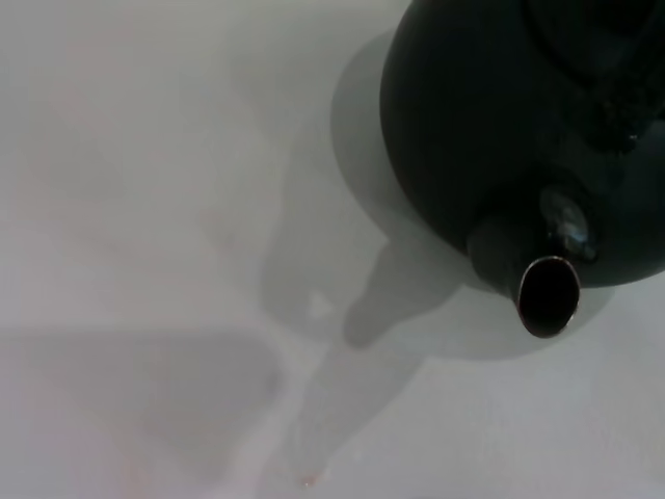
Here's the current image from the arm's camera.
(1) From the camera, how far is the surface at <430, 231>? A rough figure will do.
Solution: ~236mm
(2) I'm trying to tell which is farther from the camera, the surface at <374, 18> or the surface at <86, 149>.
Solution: the surface at <374, 18>
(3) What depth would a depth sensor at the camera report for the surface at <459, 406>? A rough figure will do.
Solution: ~213mm
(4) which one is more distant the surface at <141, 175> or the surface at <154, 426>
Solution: the surface at <141, 175>
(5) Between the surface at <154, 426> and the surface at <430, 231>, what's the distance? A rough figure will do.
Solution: ~118mm
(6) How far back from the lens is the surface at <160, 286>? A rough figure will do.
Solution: ~217mm
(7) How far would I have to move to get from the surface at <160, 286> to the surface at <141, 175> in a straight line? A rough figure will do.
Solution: ~45mm
